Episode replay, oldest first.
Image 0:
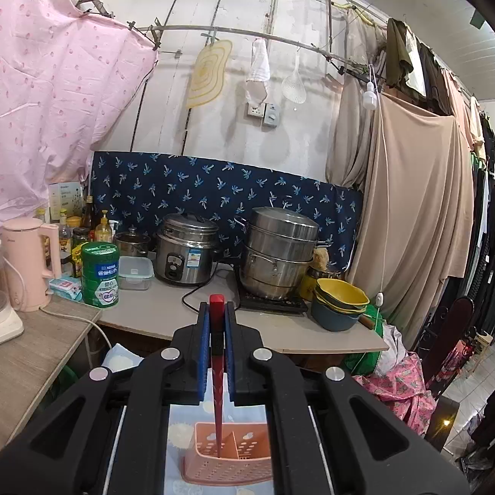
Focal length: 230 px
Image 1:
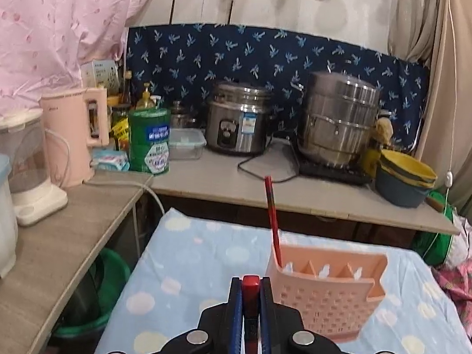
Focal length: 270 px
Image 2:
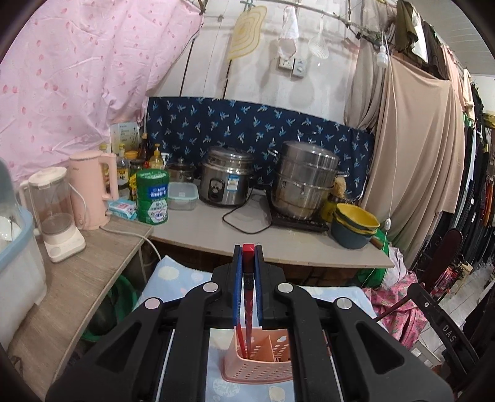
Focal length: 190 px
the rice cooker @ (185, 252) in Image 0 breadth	22.7 cm
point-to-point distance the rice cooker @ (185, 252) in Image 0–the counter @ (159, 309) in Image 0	24.0 cm
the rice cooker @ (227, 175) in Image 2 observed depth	83.0 cm
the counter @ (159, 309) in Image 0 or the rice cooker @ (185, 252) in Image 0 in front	the counter
